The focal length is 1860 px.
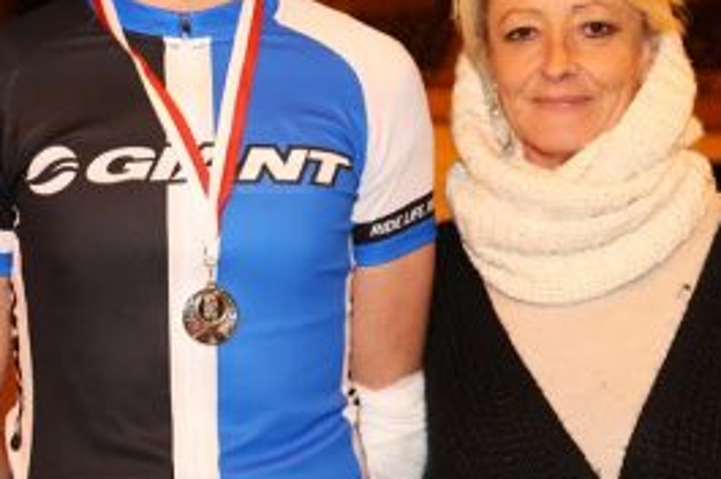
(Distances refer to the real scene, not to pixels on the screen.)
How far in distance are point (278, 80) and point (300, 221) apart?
0.22 meters

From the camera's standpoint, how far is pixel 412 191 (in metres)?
2.87

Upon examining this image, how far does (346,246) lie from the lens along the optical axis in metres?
2.75

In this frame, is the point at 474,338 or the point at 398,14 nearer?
the point at 474,338

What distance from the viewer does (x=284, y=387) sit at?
2656 mm

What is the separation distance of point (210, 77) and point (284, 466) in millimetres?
574

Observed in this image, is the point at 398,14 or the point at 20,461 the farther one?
the point at 398,14

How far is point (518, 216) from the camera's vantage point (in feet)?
9.35

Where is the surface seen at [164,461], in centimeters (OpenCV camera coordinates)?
(-28, 31, 261)

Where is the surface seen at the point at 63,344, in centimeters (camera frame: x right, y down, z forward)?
(-42, 15, 264)

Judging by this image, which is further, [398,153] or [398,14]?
[398,14]

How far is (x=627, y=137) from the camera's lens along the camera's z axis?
2.81 meters

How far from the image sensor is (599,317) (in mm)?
2870

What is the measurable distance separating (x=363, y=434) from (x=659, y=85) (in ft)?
2.31

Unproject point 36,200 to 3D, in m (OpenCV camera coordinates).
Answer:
(-0.46, -0.06, 2.63)

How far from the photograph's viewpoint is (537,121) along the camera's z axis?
290 centimetres

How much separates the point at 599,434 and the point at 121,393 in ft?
2.41

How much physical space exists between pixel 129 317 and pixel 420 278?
1.73 feet

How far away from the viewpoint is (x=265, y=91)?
2.71 m

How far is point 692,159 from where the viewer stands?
9.61 ft

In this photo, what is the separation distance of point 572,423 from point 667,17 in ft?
2.09
